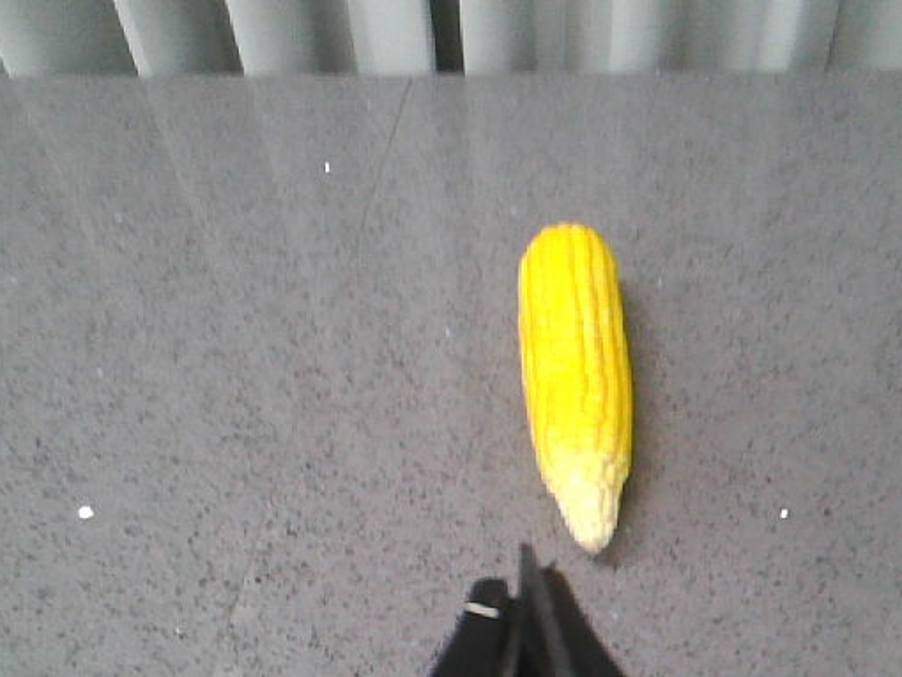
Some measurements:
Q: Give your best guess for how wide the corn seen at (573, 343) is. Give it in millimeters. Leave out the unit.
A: 45
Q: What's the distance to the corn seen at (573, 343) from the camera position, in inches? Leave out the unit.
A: 15
